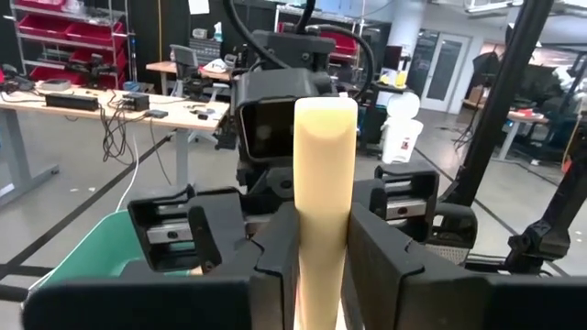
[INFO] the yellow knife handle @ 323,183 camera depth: 0.09 meters.
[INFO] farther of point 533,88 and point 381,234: Point 533,88.
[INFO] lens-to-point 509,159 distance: 4.73 meters.
